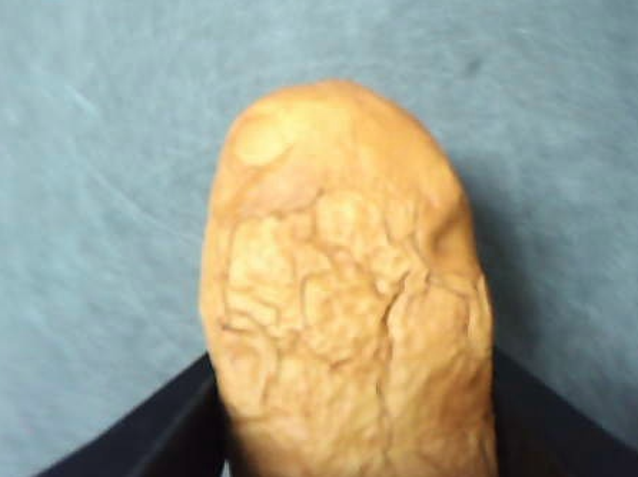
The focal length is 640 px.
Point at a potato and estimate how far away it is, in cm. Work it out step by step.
Location: (344, 296)
Edges: (204, 323), (491, 315)
Apparent size = sqrt((491 - 204)^2 + (323 - 315)^2) = 287 px
Real size ≈ 4.8 cm
Distance = focal length * real size / apparent size = 640 * 4.8 / 287 = 10.7 cm
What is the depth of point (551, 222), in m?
0.155
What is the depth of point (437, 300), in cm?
10.3
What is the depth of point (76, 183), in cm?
16.5
